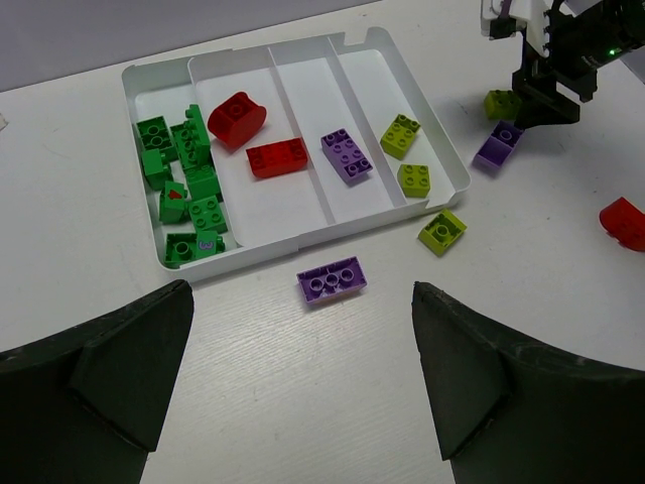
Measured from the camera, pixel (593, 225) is 459 mm away.
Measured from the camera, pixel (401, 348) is 389 mm away.
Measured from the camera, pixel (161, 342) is 120 mm away.
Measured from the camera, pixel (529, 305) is 415 mm away.
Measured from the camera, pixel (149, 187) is 427 mm away.
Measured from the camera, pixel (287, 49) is 507 mm away.
